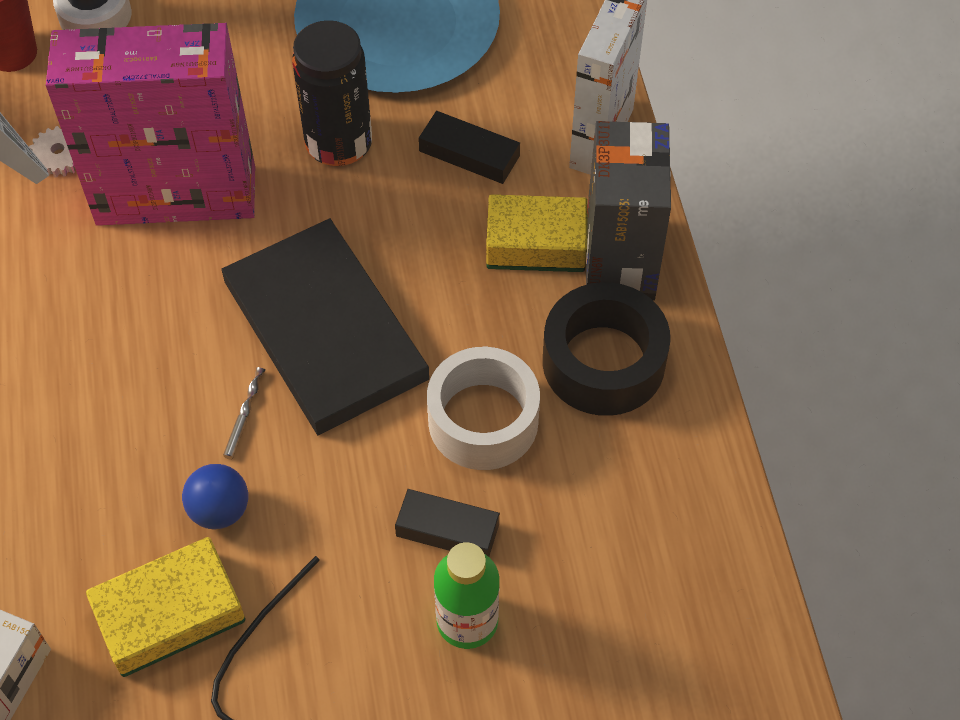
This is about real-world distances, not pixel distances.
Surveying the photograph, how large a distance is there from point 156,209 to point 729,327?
110.0 centimetres

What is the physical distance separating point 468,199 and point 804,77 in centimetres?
124.2

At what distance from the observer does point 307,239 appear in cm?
150.8

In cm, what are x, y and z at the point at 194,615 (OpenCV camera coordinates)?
(-23.6, 21.1, 130.3)

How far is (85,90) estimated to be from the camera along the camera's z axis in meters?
1.376

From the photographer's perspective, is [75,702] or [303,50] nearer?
[75,702]

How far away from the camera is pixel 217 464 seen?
4.469 ft

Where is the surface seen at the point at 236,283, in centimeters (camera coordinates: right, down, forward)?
(-22.9, -7.2, 148.2)

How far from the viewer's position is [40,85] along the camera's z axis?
5.377ft

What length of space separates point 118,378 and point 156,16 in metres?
0.448

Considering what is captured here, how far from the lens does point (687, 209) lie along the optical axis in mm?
2492

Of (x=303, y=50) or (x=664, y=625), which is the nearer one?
(x=664, y=625)

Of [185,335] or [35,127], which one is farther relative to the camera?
[35,127]

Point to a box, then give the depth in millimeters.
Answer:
(628, 204), 1374 millimeters

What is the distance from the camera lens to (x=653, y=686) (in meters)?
1.308

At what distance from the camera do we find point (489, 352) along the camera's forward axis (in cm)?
141.7

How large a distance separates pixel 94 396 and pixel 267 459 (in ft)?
0.577

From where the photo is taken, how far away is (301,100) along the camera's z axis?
1.513 m
